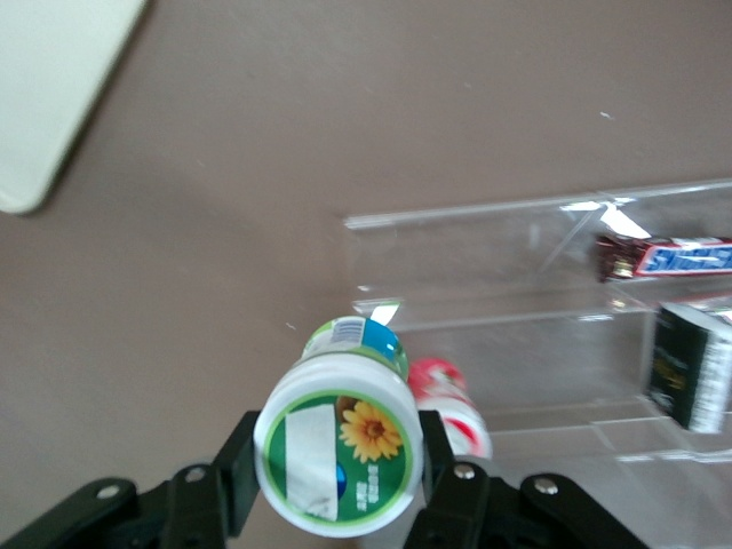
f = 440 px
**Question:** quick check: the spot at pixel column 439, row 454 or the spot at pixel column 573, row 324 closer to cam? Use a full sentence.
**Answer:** When the spot at pixel column 439, row 454 and the spot at pixel column 573, row 324 are compared by distance to the camera, the closer is the spot at pixel column 439, row 454.

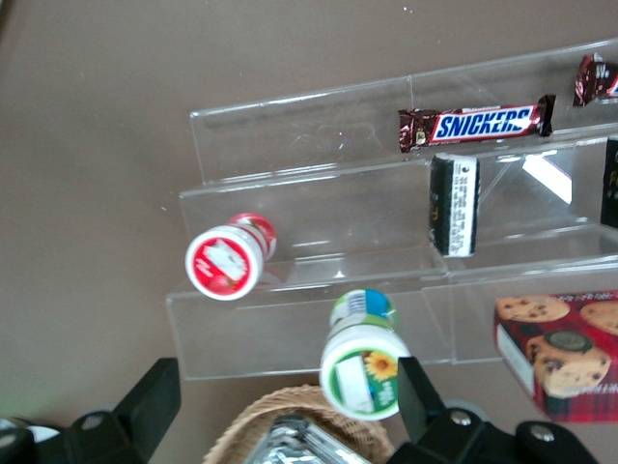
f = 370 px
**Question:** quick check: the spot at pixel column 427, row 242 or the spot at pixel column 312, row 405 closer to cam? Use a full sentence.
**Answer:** When the spot at pixel column 427, row 242 and the spot at pixel column 312, row 405 are compared by distance to the camera, the closer is the spot at pixel column 427, row 242.

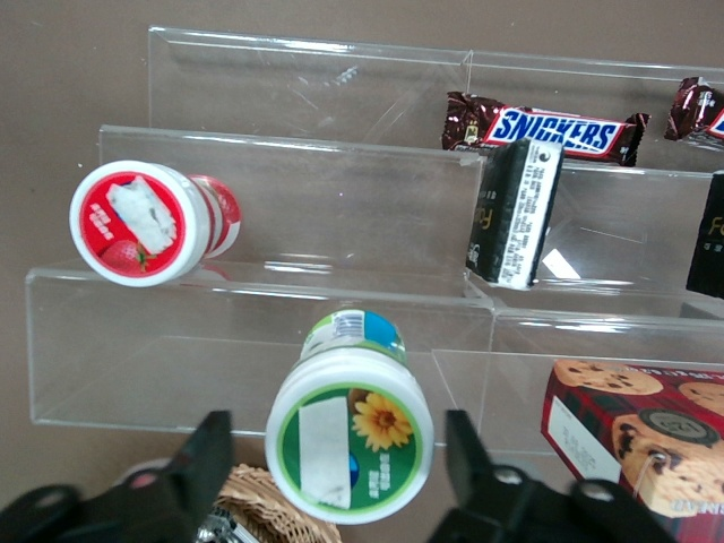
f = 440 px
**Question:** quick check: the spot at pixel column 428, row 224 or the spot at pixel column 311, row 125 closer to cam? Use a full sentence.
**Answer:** When the spot at pixel column 428, row 224 and the spot at pixel column 311, row 125 are compared by distance to the camera, the closer is the spot at pixel column 428, row 224.

